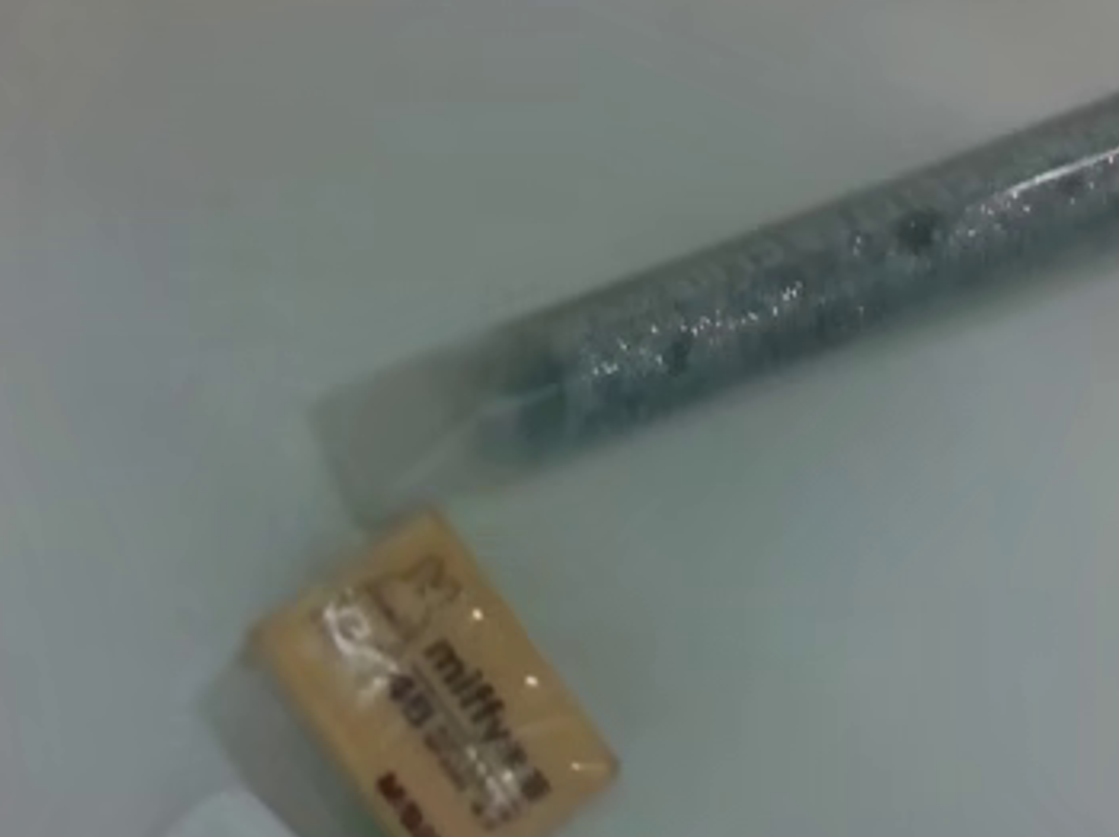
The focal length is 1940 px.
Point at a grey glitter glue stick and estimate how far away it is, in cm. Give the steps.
Position in the image: (561, 378)
Endpoints: (850, 200), (895, 316)
Size in the image = sqrt((895 - 850)^2 + (316 - 200)^2) = 124 px
Real size: about 1.3 cm
Distance = focal length * real size / size in the image = 1940 * 1.3 / 124 = 20.3 cm
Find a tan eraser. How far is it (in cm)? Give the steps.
Position in the image: (407, 662)
Endpoints: (345, 771), (530, 639)
Size in the image = sqrt((530 - 345)^2 + (771 - 639)^2) = 227 px
Real size: about 2.2 cm
Distance = focal length * real size / size in the image = 1940 * 2.2 / 227 = 18.8 cm
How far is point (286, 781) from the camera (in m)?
0.193
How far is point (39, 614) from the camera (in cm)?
19.2
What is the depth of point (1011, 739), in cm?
20.2
